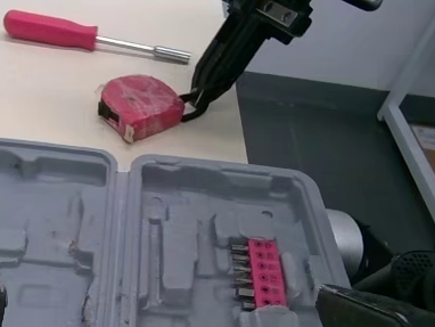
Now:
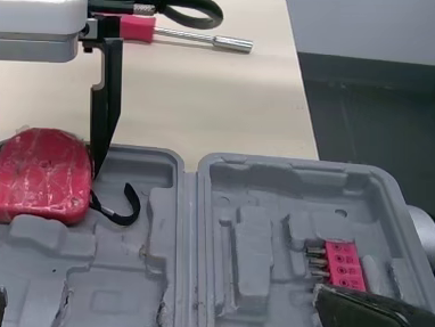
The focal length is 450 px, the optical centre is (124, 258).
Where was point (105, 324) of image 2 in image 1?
[31, 317]
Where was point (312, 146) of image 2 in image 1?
[243, 152]
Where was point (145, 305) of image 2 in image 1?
[72, 299]
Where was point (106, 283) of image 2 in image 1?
[34, 277]
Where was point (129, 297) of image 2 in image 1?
[56, 291]
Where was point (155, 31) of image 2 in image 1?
[97, 40]
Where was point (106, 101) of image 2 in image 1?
moved
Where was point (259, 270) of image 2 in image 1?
[183, 265]
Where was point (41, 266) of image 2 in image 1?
out of view
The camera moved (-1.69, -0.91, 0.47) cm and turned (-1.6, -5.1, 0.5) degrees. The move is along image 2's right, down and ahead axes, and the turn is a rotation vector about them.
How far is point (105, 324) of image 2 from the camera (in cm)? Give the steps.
Same point in image 1: (31, 317)
Lens distortion: small
Corrected for the turn = (31, 317) rotated by (1.6, 5.1, -0.5) degrees = (73, 304)
Parallax in x = 73 - 105 = -32 px
Pixels from centre = 73 - 124 = -51 px
Depth = (focal length * move right - pixels from centre * move ahead) / parallax = (450 * (-1.69) - (-51) * 0.47) / (-32) = (-760.5 - (-23.97)) / (-32) = -736.53 / (-32) = 23.0 cm
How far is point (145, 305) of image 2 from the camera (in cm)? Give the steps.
Same point in image 1: (72, 299)
Lens distortion: small
Corrected for the turn = (72, 299) rotated by (1.6, 5.1, -0.5) degrees = (113, 286)
Parallax in x = 113 - 145 = -32 px
Pixels from centre = 113 - 124 = -11 px
Depth = (focal length * move right - pixels from centre * move ahead) / parallax = (450 * (-1.69) - (-11) * 0.47) / (-32) = (-760.5 - (-5.17)) / (-32) = -755.33 / (-32) = 23.6 cm
